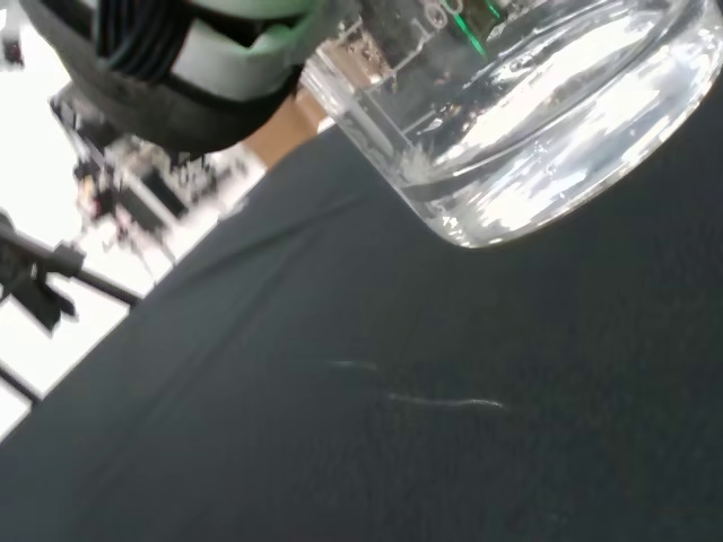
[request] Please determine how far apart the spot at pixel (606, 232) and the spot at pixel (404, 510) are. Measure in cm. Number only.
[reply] 13.5
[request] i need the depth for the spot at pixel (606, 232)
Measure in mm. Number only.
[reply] 272
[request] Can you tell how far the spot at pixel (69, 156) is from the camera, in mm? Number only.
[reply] 4646
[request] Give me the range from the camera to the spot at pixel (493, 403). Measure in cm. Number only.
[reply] 22.7
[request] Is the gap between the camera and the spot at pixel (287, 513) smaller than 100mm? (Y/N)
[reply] N
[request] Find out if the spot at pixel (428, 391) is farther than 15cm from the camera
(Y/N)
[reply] Y
